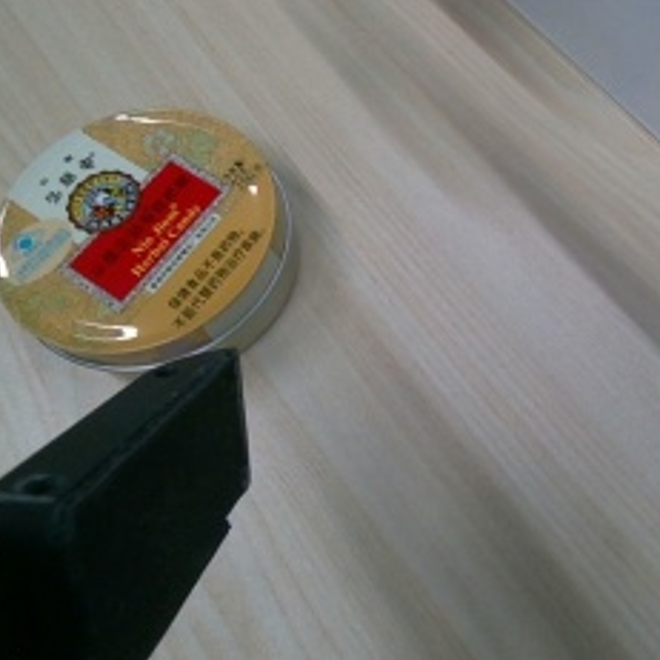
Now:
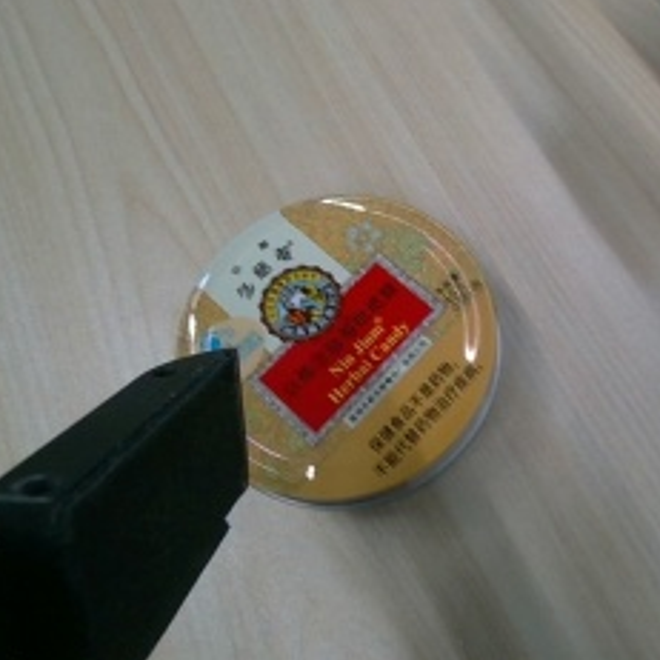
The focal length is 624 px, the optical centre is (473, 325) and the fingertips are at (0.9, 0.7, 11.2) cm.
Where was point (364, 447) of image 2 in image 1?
[164, 306]
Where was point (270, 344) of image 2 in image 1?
[77, 237]
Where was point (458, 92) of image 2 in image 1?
[259, 31]
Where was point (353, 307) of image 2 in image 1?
[151, 198]
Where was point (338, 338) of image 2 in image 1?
[139, 224]
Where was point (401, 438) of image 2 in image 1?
[196, 295]
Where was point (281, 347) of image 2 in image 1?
[87, 238]
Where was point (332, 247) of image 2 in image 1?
[131, 153]
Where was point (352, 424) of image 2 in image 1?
[153, 290]
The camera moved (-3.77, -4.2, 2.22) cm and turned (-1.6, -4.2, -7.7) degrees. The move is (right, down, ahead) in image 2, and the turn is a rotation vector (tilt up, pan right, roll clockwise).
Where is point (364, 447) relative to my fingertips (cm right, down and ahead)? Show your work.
Same point in image 1: (164, 306)
Lens distortion: small
Without the rotation = (164, 306) rotated by (1.6, 4.2, 7.7) degrees = (225, 252)
Disparity in y = 252 - 447 = -195 px
Pixels from centre = 252 - 325 = -73 px
Depth = (focal length * move down - pixels from centre * move ahead) / disparity = (624 * (-4.2) - (-73) * 2.22) / (-195) = (-2620.8 - (-162.06)) / (-195) = -2458.74 / (-195) = 12.6 cm
Right of the camera = (x - centre x) * depth / focal length = (364 - 473) * 12.6 / 624 = -2.2 cm
Down from the camera = (y - centre y) * depth / focal length = (447 - 325) * 12.6 / 624 = 2.5 cm
Offset = (right, down, depth) - fingertips = (-2.2, 2.5, 12.6) - (0.9, 0.7, 11.2) = (-3.1, 1.8, 1.4) cm
Between the fingers? no
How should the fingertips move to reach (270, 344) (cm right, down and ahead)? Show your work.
Same point in image 1: (77, 237)
Lens distortion: small
Without the rotation = (77, 237) rotated by (1.6, 4.2, 7.7) degrees = (152, 176)
Disparity in y = 176 - 344 = -168 px
Pixels from centre = 176 - 325 = -149 px
Depth = (focal length * move down - pixels from centre * move ahead) / disparity = (624 * (-4.2) - (-149) * 2.22) / (-168) = (-2620.8 - (-330.78)) / (-168) = -2290.02 / (-168) = 13.6 cm
Right of the camera = (x - centre x) * depth / focal length = (270 - 473) * 13.6 / 624 = -4.4 cm
Down from the camera = (y - centre y) * depth / focal length = (344 - 325) * 13.6 / 624 = 0.4 cm
Offset = (right, down, depth) - fingertips = (-4.4, 0.4, 13.6) - (0.9, 0.7, 11.2) = (-5.3, -0.3, 2.4) cm
Between the fingers? no
